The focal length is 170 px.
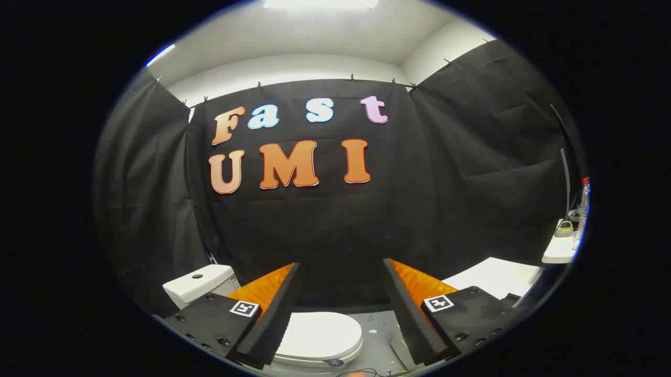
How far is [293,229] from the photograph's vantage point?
1.083 metres

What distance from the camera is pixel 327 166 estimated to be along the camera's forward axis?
1101 mm

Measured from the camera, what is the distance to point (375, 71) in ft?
4.078

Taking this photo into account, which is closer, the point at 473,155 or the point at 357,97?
the point at 473,155

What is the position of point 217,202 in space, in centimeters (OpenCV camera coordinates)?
(-94.6, 9.2, 104.1)

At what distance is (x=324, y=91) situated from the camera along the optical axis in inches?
43.67

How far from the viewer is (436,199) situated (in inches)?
45.37

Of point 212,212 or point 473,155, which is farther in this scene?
point 212,212

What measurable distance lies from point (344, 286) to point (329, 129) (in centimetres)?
135.5

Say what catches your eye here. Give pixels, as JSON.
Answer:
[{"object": "white table", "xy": [495, 277]}, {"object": "white shelf", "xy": [560, 254]}, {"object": "clear bottle", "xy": [583, 209]}]

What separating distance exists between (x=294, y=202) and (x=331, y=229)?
320 mm

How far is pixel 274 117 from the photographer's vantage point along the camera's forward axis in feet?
3.477

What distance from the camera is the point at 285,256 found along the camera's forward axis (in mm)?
1085

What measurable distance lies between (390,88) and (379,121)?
47.4 centimetres

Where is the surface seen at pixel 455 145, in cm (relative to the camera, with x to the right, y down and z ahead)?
(86.3, -40.1, 99.4)

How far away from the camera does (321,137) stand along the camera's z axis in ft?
3.596

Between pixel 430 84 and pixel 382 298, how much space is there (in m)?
2.242
